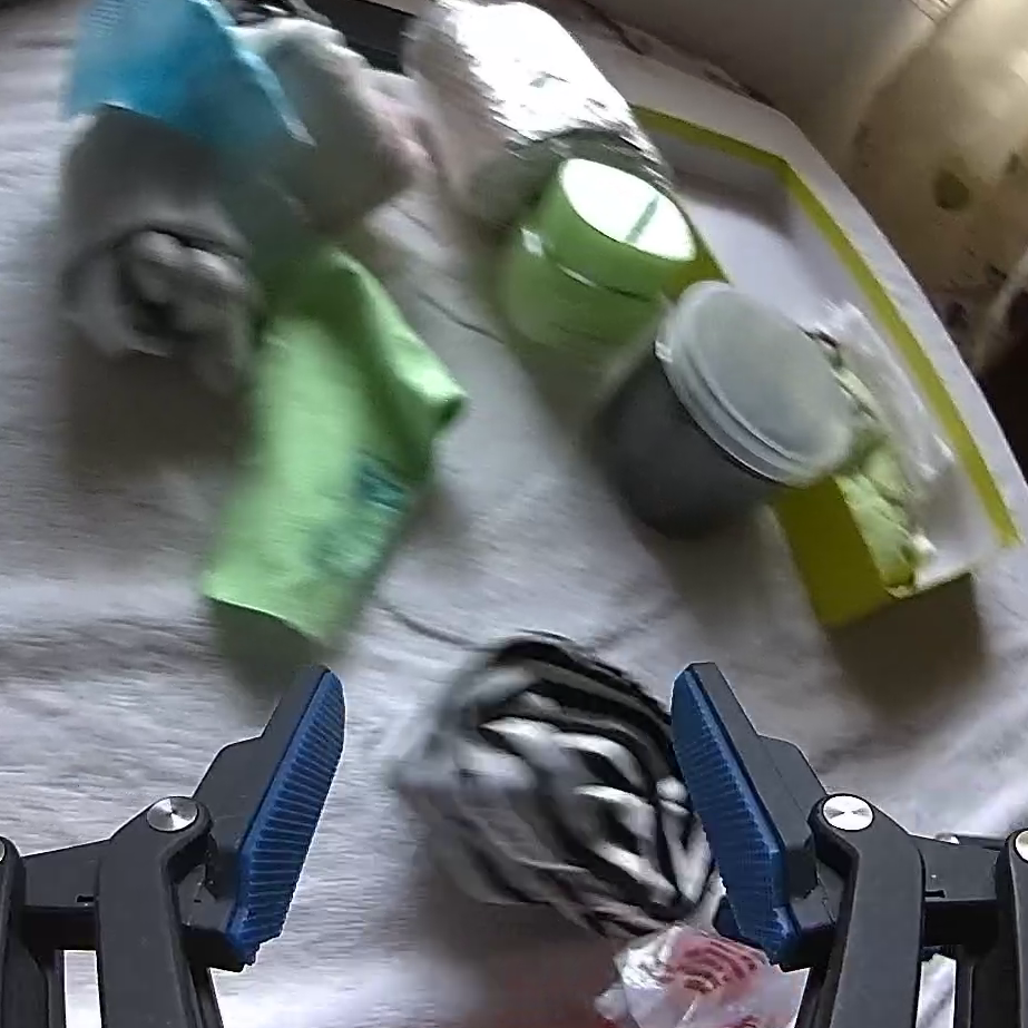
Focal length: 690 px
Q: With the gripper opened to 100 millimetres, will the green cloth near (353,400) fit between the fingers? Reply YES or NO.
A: YES
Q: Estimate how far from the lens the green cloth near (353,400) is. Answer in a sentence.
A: Relative to the camera, the green cloth near (353,400) sits at a depth of 189 millimetres.
